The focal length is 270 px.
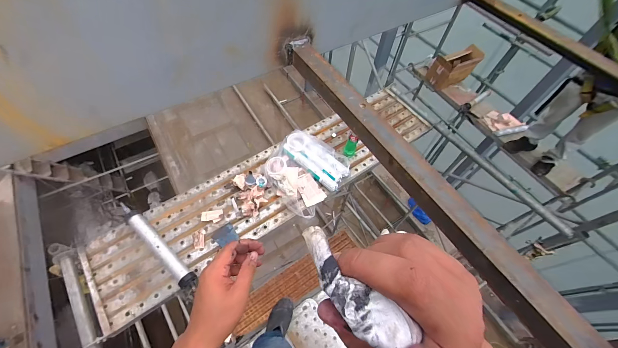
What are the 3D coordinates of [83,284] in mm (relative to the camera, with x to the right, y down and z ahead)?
(-861, 421, 1021)

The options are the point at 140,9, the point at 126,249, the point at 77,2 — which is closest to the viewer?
the point at 77,2

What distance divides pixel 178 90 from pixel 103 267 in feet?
3.158

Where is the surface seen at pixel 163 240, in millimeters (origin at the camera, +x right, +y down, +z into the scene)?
(-579, 264, 1062)

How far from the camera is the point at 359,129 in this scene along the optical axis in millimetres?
438

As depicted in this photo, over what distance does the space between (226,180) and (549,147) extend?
8.078 feet

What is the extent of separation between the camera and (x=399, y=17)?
0.648 m

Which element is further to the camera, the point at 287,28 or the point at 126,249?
the point at 126,249

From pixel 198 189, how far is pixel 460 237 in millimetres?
1117

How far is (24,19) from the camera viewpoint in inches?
11.83

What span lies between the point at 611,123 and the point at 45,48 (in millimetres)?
2761

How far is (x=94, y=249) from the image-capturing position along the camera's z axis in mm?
1071

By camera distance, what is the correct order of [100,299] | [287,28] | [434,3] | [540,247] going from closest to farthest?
[287,28]
[434,3]
[100,299]
[540,247]

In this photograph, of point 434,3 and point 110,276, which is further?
point 110,276

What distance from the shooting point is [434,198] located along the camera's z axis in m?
0.358

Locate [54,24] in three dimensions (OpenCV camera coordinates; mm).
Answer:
(-304, -178, 319)

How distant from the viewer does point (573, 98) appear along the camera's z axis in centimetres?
177.1

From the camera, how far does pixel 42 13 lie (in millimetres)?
306

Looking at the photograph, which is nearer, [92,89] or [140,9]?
[140,9]

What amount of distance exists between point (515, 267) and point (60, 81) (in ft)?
2.030

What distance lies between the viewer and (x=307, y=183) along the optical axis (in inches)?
48.81

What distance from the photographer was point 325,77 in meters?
0.481

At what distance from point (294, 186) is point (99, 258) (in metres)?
0.826
